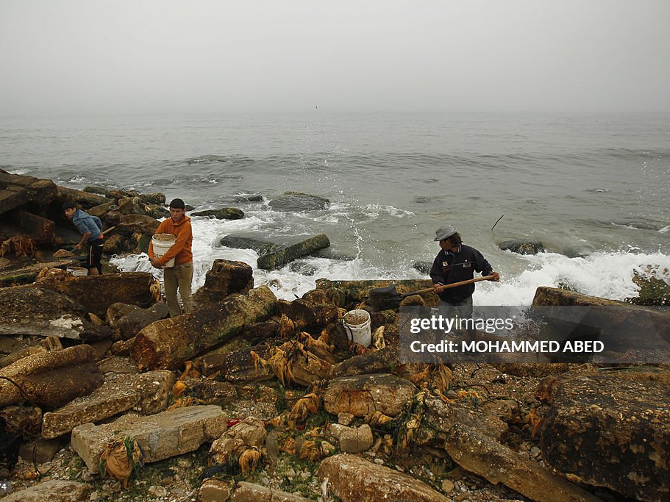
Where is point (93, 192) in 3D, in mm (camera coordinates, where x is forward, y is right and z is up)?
(16786, -10800, 2620)

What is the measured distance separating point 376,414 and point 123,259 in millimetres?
8605

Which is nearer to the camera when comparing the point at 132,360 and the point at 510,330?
the point at 132,360

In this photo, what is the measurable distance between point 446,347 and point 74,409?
161 inches

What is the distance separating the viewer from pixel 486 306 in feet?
25.8

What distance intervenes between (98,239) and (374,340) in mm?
6061

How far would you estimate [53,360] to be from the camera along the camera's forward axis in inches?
155

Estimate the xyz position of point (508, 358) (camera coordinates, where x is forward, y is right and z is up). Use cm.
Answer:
(494, 222, -137)

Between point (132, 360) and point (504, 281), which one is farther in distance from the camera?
point (504, 281)

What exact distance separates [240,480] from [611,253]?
1234cm

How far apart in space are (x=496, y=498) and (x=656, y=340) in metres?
3.62

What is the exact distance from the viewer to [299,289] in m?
8.85

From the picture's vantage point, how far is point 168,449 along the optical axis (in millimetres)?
3289

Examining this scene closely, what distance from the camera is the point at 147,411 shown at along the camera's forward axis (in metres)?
3.87

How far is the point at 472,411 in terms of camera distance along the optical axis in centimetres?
378

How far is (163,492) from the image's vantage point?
303 cm

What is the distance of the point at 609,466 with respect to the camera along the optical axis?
8.77 feet

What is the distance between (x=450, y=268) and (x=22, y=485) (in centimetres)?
511

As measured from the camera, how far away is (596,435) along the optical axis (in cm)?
270

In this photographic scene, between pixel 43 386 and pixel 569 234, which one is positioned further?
pixel 569 234

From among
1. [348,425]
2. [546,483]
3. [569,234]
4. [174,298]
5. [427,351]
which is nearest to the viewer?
[546,483]

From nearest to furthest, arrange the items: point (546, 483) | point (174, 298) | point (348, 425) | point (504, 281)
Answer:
point (546, 483) → point (348, 425) → point (174, 298) → point (504, 281)

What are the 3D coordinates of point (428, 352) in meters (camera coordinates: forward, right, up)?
(4.59, 1.11, -1.21)
